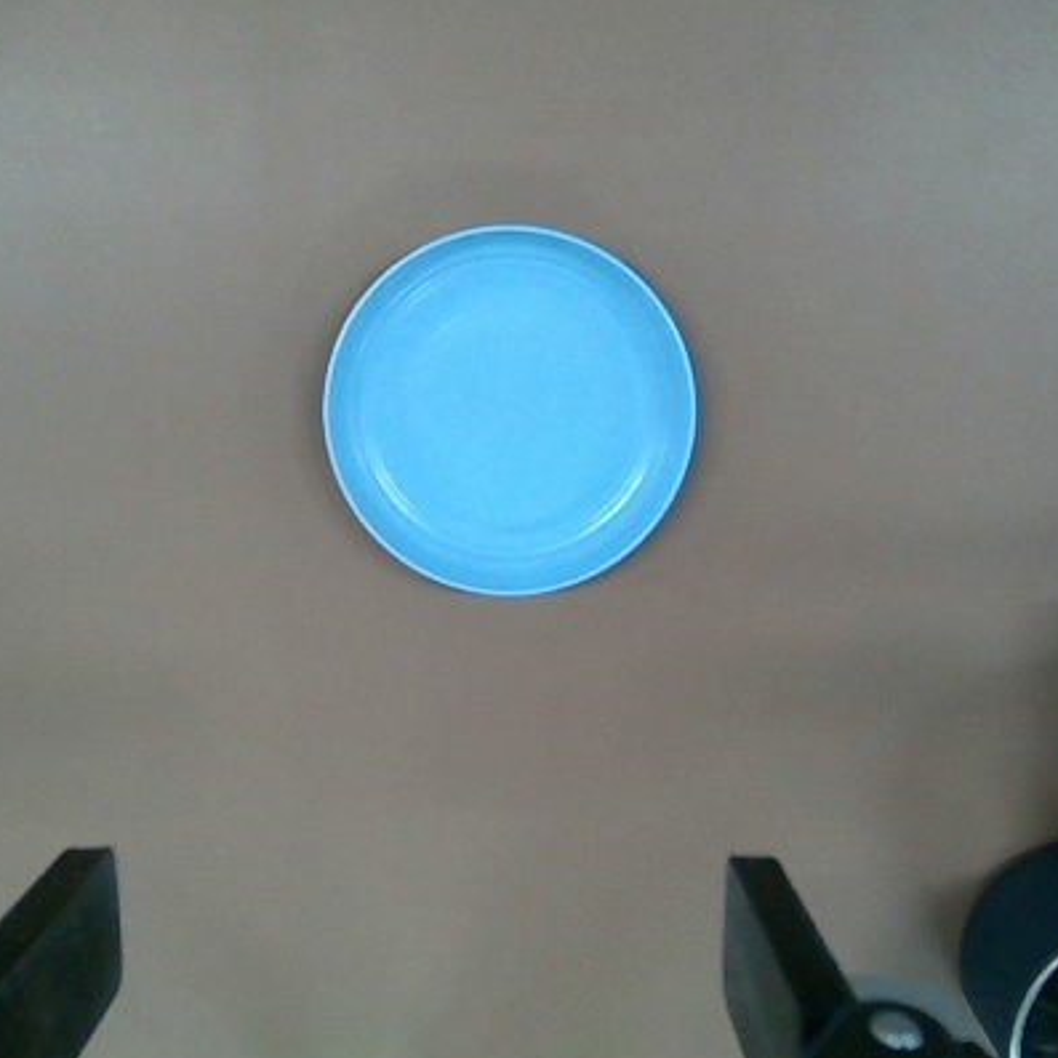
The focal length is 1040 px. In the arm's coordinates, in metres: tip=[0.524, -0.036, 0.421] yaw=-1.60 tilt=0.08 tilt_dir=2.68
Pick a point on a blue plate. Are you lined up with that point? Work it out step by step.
Blue plate: pixel (507, 409)
Going straight down, the gripper lands at: (496, 476)
Gap right in the picture ≈ 0.007 m
Gap up in the picture ≈ 0.037 m
Picture right, in the arm's axes = (cos(yaw), sin(yaw)) = (cos(-1.60), sin(-1.60)) = (-0.029, -1.000)
Picture up, in the arm's axes = (-sin(yaw), cos(yaw)) = (1.000, -0.029)
Move = gap right × picture right + gap up × picture up = 0.007 × (-0.029, -1.000) + 0.037 × (1.000, -0.029) = (0.037, -0.008) m
Goal = tip + move = (0.524, -0.036) + (0.037, -0.008) = (0.561, -0.044) m
Length of the move = √(0.037² + (-0.008)²) = 0.038 m
Lined up (within 0.02 m)? 0.038 ≥ 0.02, so no
